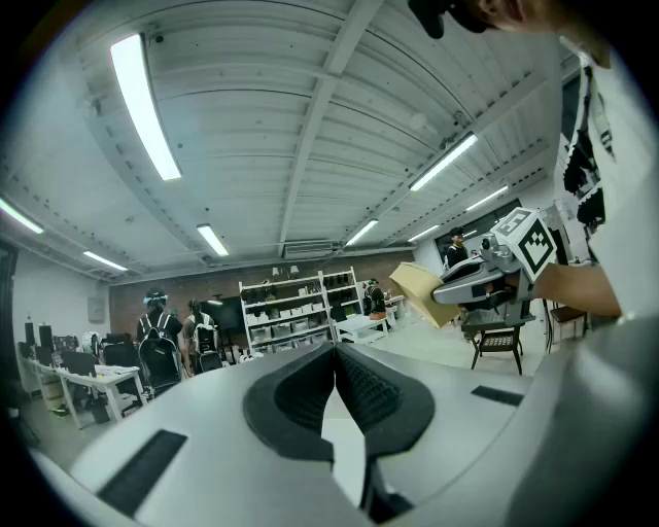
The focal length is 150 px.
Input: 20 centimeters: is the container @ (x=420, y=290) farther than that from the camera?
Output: Yes
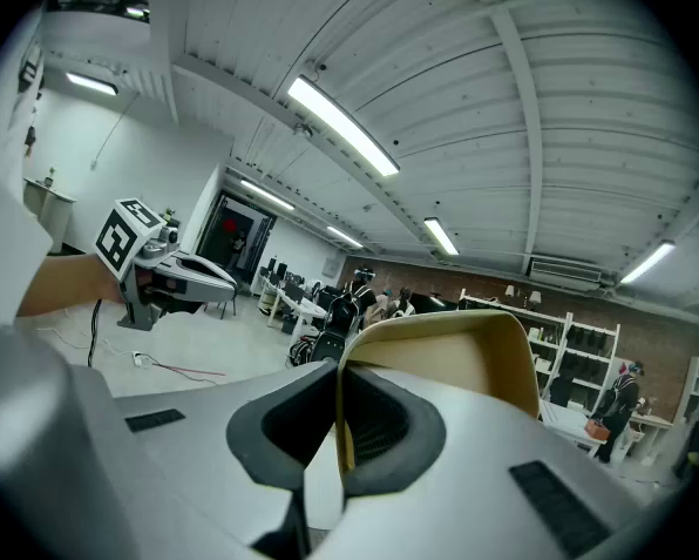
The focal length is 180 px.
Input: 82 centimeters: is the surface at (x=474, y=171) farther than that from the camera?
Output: Yes
